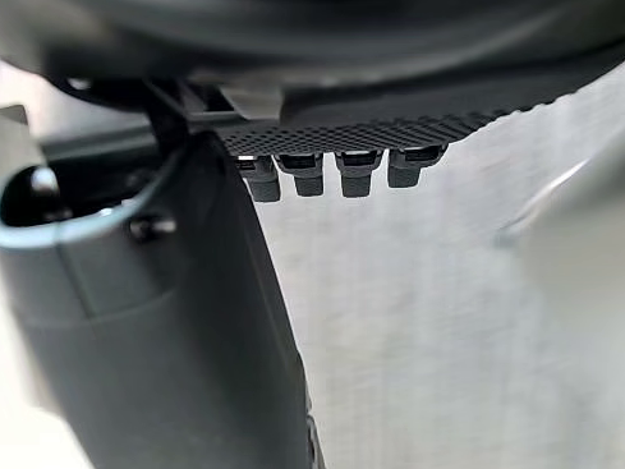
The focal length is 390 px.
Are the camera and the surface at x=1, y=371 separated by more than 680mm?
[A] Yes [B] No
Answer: [A]
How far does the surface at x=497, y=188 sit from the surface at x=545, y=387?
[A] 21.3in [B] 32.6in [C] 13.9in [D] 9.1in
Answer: [C]
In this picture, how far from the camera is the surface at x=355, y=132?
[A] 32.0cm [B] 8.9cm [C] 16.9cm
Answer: [B]
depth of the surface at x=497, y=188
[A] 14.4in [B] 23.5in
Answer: [B]
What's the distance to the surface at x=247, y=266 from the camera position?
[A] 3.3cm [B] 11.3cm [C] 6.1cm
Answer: [C]
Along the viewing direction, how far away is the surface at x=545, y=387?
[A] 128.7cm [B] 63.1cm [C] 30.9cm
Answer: [B]
